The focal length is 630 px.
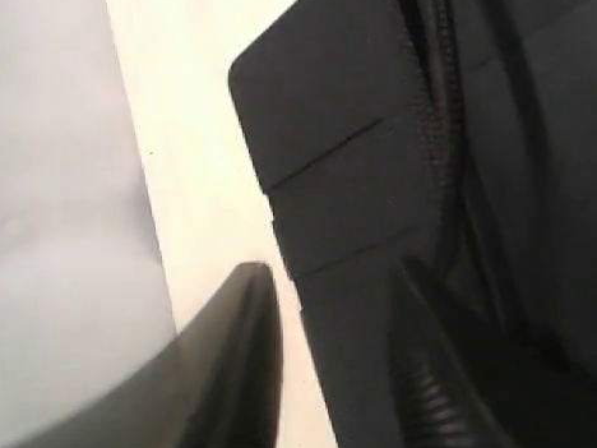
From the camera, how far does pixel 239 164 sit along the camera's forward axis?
384 mm

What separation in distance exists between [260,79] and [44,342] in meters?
0.270

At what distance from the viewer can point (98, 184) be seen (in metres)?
0.471

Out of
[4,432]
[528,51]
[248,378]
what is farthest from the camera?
[4,432]

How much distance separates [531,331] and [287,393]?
0.220 metres

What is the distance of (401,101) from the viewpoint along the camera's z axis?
0.199m

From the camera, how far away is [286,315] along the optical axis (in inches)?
14.46

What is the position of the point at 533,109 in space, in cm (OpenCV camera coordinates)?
(6.4, -3.1, 16.8)

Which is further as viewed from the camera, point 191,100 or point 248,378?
point 191,100

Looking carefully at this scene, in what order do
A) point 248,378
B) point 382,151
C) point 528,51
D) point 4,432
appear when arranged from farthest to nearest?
point 4,432
point 382,151
point 528,51
point 248,378

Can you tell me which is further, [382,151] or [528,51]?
[382,151]

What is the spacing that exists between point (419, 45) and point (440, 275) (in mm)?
71

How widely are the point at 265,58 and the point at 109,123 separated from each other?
26.6 cm

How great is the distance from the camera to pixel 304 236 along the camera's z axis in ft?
0.808

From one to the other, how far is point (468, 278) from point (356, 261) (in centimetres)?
4.7

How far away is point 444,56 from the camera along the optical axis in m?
0.182

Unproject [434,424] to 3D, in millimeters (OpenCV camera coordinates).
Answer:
(17, 25, 82)

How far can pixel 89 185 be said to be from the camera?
467 millimetres

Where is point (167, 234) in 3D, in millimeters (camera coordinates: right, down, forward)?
(-96, 7, 469)

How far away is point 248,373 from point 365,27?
0.144 metres

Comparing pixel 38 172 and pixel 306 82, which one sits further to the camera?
pixel 38 172

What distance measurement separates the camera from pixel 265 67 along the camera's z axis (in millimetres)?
250

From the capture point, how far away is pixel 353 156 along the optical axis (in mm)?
219
